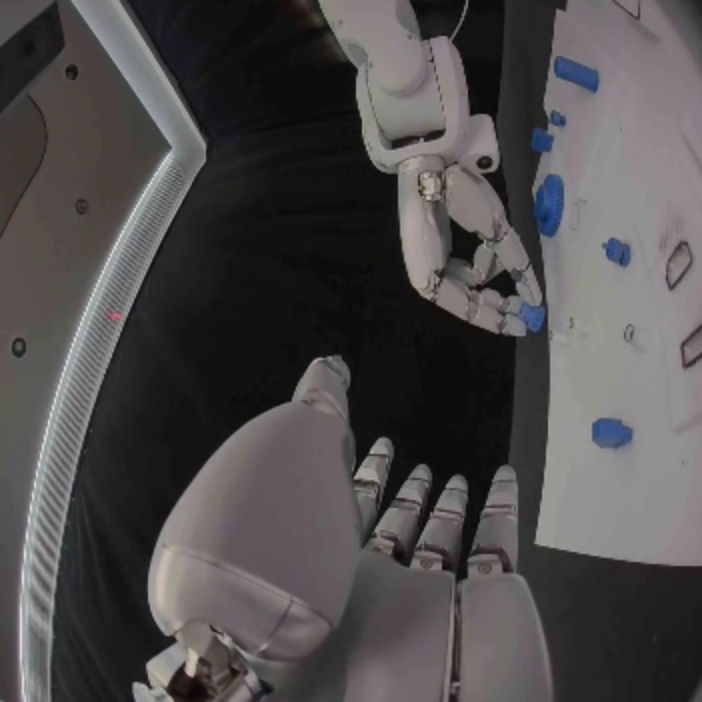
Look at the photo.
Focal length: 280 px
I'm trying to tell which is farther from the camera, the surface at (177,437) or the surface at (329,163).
the surface at (329,163)

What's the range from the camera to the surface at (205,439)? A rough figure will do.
about 29 in

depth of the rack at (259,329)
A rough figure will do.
I don't see any rack in this image.

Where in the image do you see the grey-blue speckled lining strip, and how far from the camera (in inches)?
No grey-blue speckled lining strip in view, so I can't say.

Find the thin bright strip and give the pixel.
(97,323)

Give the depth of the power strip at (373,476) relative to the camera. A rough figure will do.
I don't see the power strip anywhere in the frame.

